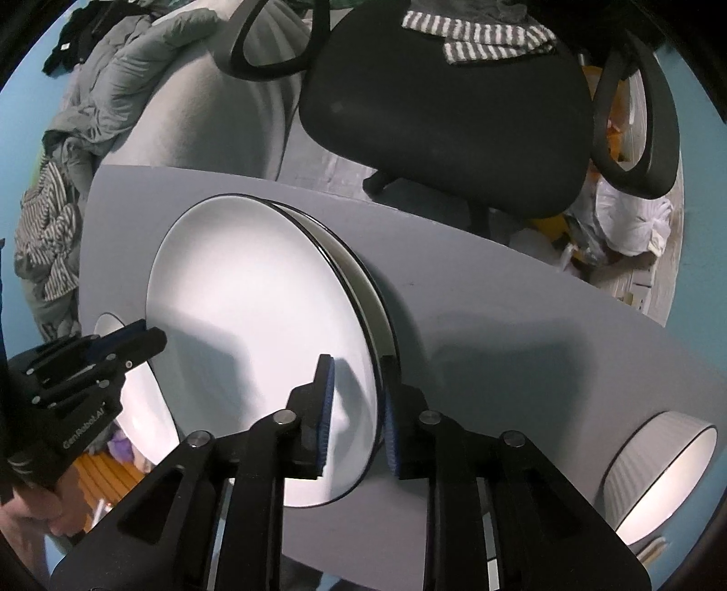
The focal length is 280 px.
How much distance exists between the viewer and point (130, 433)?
0.233 meters

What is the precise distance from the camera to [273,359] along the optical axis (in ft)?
0.484

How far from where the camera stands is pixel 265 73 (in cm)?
30.4

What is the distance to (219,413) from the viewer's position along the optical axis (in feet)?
0.533

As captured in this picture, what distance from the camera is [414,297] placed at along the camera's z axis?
134 mm

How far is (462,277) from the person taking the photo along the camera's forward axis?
12.6cm

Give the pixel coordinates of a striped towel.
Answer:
(477, 41)

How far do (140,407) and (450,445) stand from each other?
309 millimetres

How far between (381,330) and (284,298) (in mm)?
52

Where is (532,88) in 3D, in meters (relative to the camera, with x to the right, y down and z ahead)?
(0.256, -0.291, 0.254)

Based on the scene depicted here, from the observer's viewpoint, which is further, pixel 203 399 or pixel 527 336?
pixel 203 399

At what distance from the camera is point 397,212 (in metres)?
0.132

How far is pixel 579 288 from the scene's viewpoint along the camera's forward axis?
10.7cm

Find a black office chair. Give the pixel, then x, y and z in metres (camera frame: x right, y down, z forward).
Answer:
(445, 118), at (0.124, -0.233, 0.306)

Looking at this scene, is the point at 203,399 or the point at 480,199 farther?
the point at 480,199

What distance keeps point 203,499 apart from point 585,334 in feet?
0.562

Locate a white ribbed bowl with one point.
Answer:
(659, 473)

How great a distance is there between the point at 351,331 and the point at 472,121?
0.341 meters

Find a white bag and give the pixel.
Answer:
[631, 218]

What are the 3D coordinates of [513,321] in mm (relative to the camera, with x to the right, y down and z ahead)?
(79, 14, 120)

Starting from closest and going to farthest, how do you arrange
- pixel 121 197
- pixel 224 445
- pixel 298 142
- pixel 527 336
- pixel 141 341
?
pixel 224 445 < pixel 527 336 < pixel 141 341 < pixel 121 197 < pixel 298 142
